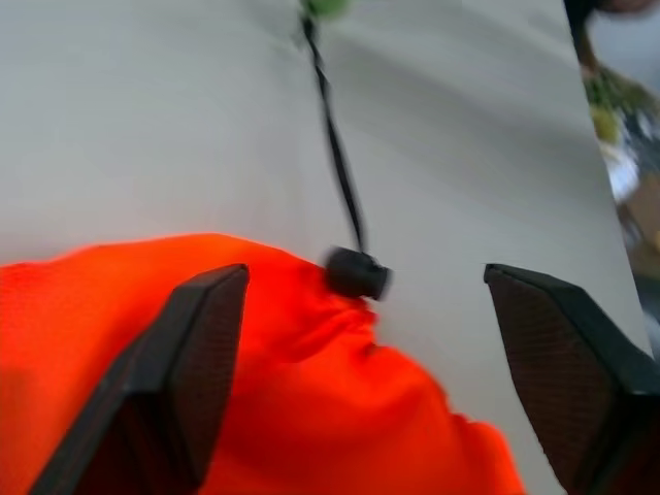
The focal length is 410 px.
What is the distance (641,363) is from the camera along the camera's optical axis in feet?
0.20

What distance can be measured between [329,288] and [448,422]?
60mm

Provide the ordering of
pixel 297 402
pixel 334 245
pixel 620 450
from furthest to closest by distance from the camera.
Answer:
pixel 334 245 → pixel 297 402 → pixel 620 450

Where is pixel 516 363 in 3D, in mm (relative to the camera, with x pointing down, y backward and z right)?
(25, -88, 41)

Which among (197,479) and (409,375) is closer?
(197,479)

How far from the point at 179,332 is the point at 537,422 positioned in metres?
0.07

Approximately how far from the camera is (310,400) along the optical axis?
12.6cm

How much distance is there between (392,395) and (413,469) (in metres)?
0.02

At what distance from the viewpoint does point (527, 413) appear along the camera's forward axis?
0.08 metres

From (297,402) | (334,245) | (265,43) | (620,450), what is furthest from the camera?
(265,43)

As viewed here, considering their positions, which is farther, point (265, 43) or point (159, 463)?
point (265, 43)

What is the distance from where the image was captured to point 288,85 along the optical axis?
0.22 meters

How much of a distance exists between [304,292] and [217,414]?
2.86 inches

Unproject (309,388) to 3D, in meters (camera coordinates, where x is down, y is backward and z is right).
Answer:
(0.044, -0.128, -0.006)

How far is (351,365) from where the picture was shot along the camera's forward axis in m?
0.14

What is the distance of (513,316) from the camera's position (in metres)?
0.09

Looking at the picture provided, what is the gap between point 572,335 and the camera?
6.7 cm

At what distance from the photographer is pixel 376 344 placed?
14.5 centimetres

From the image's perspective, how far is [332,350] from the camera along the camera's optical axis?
13.7 centimetres

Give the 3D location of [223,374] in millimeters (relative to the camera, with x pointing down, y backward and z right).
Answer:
(25, -81, -21)

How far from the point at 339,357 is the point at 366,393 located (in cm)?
1.4

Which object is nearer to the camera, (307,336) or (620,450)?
(620,450)

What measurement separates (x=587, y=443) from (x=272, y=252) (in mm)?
112
